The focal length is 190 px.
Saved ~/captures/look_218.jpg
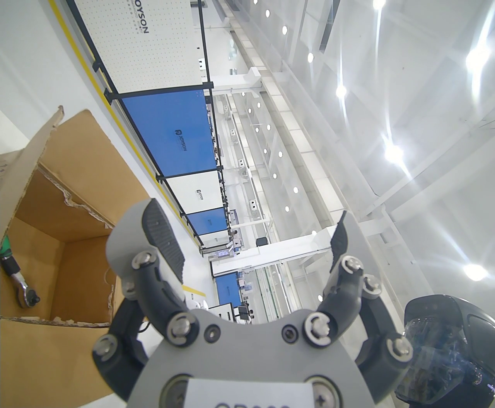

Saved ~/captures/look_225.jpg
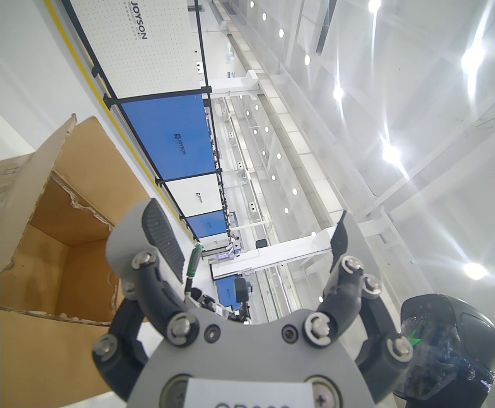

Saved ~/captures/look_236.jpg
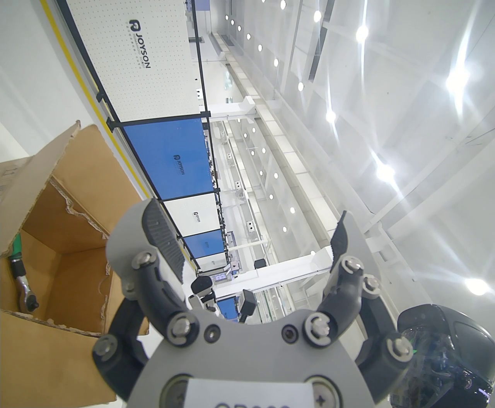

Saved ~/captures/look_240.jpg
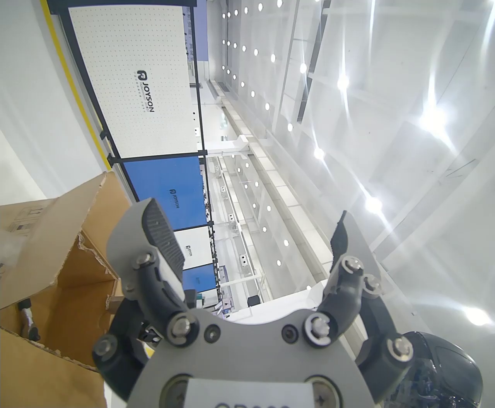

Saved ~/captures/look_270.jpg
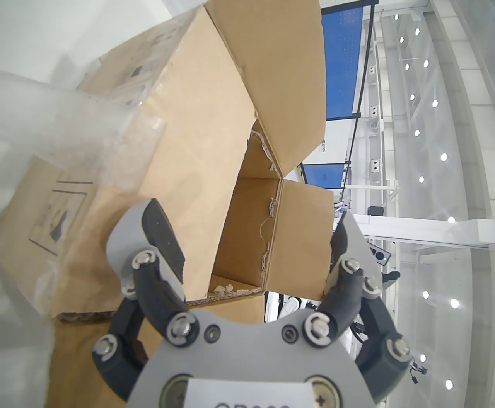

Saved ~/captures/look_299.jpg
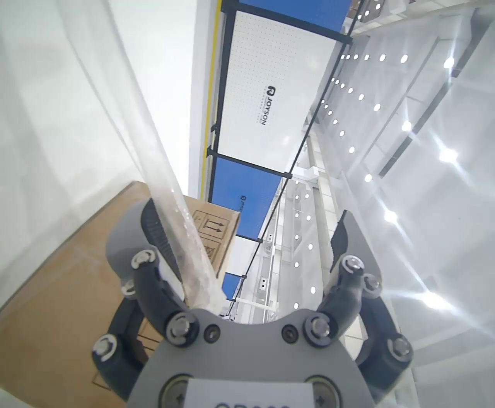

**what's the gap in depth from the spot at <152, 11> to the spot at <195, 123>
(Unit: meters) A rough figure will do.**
1.7m

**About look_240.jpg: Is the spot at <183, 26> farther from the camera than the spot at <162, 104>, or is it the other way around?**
The spot at <162, 104>

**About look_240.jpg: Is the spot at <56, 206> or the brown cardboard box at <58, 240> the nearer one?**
The brown cardboard box at <58, 240>

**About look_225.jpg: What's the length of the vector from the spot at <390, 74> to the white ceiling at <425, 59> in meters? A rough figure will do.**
0.8m

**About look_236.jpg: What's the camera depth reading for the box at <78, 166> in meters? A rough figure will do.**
0.4m

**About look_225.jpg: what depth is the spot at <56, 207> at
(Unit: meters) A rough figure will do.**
0.4m

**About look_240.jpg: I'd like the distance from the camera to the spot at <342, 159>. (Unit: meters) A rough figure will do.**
5.5m

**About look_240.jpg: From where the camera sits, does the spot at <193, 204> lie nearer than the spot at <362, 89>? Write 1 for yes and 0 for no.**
1

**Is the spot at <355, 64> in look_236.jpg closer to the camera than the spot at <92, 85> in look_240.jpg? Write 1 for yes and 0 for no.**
0

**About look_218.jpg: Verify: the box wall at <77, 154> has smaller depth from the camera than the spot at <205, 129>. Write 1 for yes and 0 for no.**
1

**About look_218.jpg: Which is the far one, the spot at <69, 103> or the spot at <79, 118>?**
The spot at <69, 103>

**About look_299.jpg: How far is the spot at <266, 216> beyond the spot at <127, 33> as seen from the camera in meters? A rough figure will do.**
2.9m

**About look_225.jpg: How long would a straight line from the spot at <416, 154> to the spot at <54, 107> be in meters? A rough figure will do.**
5.9m

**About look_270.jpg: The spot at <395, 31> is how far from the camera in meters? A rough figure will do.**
5.3m

